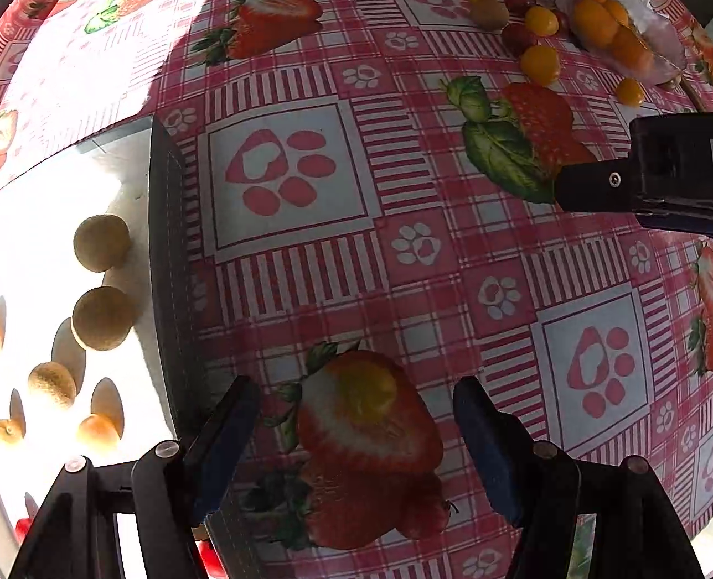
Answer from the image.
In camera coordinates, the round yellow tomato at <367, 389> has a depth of 11 centimetres.
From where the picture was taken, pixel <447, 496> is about 12 centimetres away.
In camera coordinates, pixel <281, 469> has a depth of 12 centimetres.
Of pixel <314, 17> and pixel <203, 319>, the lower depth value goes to pixel <203, 319>.
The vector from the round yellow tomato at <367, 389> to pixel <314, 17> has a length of 20 centimetres.
